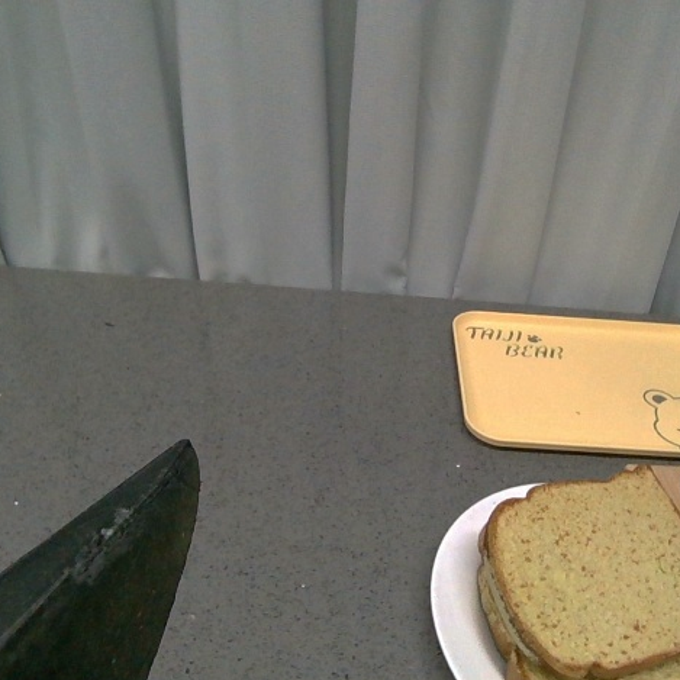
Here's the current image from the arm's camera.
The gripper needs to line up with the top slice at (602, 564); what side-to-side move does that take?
11.7 cm right

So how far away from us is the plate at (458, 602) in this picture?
35.8 cm

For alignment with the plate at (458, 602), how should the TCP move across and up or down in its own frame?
3.7 cm right; 24.4 cm down

